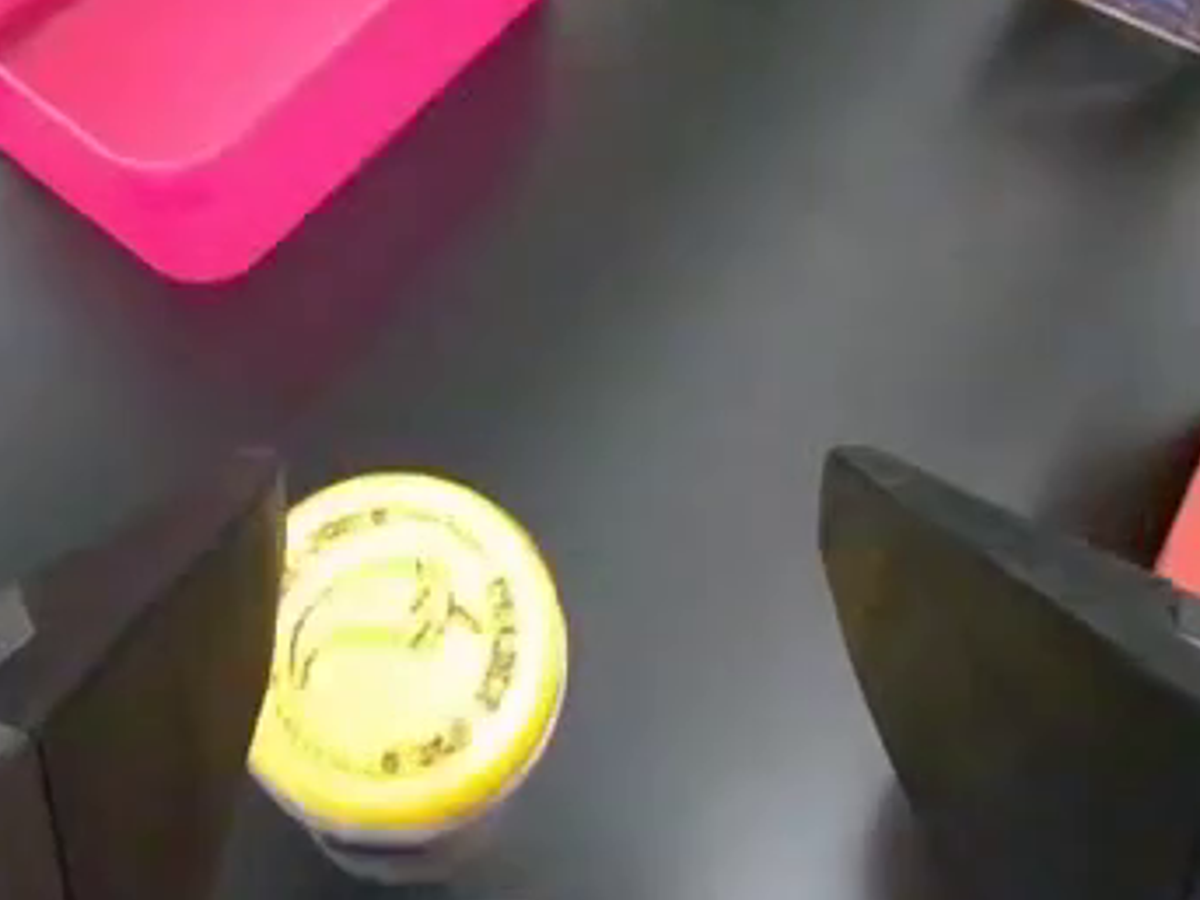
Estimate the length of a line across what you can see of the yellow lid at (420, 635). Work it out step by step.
Actual size ≈ 4.8 cm
Endpoints: (390, 832), (445, 479)
Size in the image = √((445 − 390)² + (832 − 479)²) = 357 px
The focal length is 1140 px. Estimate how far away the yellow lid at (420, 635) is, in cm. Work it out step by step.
Distance from the camera = focal length × actual size ÷ size in the image = 1140 × 4.8 ÷ 357 = 15.3 cm
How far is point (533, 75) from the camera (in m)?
0.353
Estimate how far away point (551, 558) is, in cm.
27.5
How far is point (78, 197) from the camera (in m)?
0.309
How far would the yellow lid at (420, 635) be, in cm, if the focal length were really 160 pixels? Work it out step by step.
Distance from the camera = focal length × actual size ÷ size in the image = 160 × 4.8 ÷ 357 = 2.2 cm
